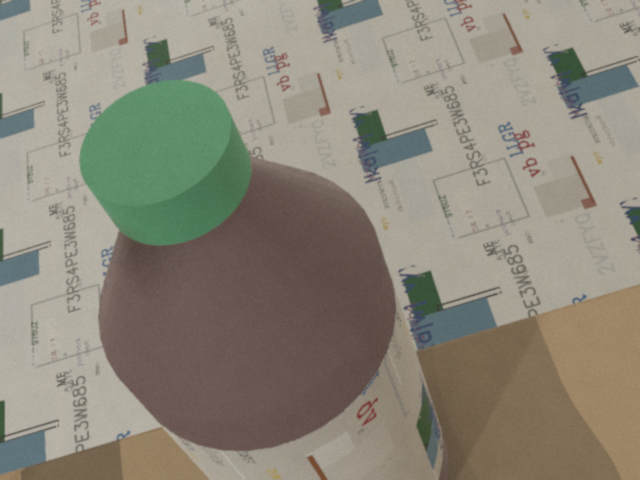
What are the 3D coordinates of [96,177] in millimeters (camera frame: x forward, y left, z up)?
(180, 41, 12)

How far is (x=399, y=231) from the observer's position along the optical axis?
1338 millimetres

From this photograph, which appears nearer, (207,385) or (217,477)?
(207,385)

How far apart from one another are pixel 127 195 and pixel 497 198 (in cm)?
118.9

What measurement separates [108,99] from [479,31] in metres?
0.615

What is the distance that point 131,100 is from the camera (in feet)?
0.621

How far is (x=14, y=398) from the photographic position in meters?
1.333

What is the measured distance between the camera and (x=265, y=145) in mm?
1483

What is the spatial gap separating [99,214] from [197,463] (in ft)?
4.198

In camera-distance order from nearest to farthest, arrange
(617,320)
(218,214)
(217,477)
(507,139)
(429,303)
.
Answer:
(218,214) < (217,477) < (617,320) < (429,303) < (507,139)

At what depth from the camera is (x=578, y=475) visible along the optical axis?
0.300 metres

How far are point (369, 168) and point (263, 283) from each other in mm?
1225

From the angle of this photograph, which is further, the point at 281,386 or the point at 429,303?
the point at 429,303

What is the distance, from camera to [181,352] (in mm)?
200

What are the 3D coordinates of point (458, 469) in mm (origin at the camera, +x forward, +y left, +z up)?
(310, -44, -73)

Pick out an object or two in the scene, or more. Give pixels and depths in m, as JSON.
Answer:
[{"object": "bottle", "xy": [251, 302], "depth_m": 0.195}]

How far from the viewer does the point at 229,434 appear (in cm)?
21.1

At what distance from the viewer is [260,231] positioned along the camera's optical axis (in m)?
0.194
